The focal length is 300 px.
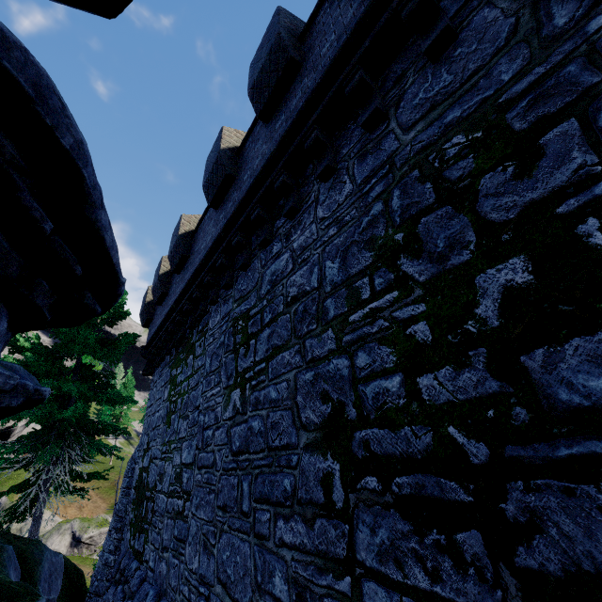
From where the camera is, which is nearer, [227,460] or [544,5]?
[544,5]

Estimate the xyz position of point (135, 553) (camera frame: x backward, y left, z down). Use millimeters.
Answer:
(-9242, 5069, 7755)

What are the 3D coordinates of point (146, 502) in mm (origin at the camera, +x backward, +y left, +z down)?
(-9641, 4956, 6462)

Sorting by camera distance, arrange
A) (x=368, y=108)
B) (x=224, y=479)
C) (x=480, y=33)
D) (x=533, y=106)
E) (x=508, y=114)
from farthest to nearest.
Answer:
(x=224, y=479) → (x=368, y=108) → (x=480, y=33) → (x=508, y=114) → (x=533, y=106)

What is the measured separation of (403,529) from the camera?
98.1 inches

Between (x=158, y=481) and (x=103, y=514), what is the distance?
146 ft

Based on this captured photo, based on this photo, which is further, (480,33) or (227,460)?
(227,460)

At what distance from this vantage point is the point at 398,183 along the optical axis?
350 cm

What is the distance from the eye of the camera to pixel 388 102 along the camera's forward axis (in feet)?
13.1

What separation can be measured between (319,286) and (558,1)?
346 cm

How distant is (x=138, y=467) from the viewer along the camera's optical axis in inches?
467

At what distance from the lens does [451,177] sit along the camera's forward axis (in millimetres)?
2916

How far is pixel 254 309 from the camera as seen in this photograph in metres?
6.09

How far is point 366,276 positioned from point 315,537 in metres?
2.96

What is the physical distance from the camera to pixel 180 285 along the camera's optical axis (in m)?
10.9

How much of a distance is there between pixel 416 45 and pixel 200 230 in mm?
7913

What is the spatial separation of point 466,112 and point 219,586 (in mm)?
7160

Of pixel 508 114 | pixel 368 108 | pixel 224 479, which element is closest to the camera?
pixel 508 114

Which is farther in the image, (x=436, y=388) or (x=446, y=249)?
(x=446, y=249)

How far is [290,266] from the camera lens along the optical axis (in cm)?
524

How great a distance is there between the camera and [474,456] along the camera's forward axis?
2.19 metres

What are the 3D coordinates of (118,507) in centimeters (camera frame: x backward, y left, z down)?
(-1240, 754, 850)

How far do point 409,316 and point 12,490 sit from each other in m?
21.2
